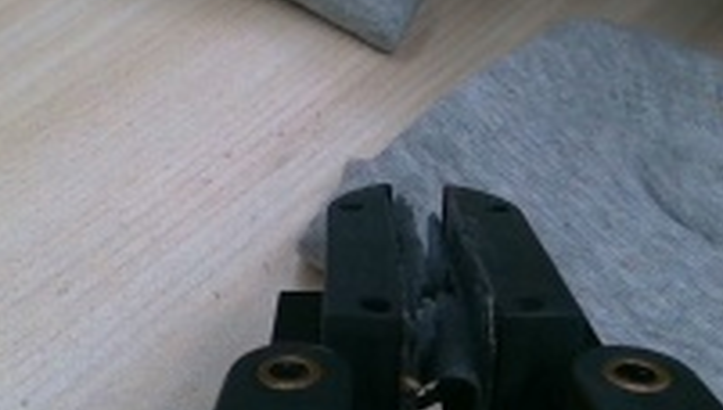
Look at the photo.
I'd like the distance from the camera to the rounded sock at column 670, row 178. around 14.2 centimetres
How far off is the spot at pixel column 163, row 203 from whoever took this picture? around 14.0 centimetres
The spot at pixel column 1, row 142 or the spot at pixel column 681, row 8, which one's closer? the spot at pixel column 1, row 142
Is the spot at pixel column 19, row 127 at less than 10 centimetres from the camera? nope
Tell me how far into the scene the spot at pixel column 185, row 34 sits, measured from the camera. around 16.2 centimetres
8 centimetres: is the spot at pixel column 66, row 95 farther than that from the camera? yep
